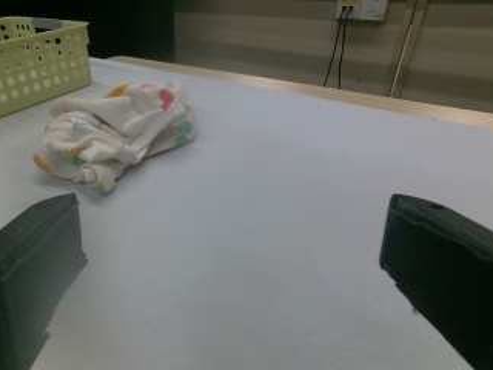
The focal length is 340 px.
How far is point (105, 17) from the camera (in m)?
1.129
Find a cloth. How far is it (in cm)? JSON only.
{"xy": [113, 134], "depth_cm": 29.0}
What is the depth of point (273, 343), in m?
0.162
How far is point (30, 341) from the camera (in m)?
0.066
